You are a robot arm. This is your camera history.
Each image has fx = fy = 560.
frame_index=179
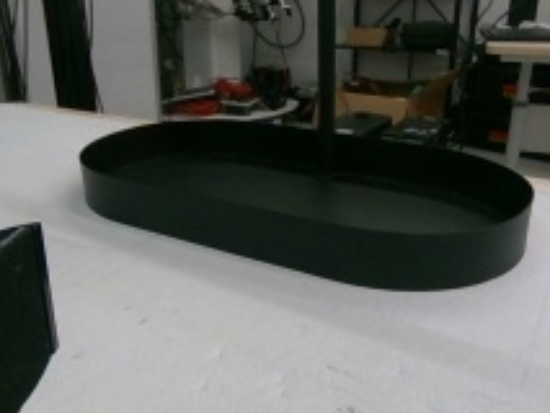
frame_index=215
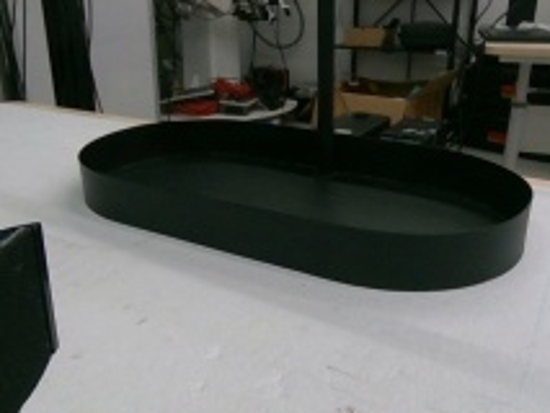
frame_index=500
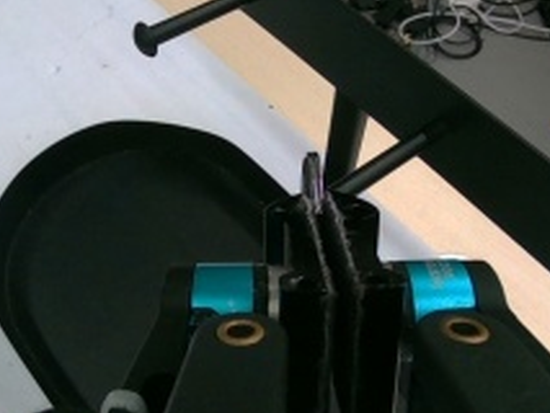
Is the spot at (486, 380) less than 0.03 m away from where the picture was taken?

no

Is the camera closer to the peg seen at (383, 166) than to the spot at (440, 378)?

no

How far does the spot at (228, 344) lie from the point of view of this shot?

0.07 m

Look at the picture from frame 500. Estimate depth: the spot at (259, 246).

0.32 m

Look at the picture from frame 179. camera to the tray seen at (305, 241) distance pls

0.28 m

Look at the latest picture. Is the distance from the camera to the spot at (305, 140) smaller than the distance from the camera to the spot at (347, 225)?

no

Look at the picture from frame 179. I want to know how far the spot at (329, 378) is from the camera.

0.21 m

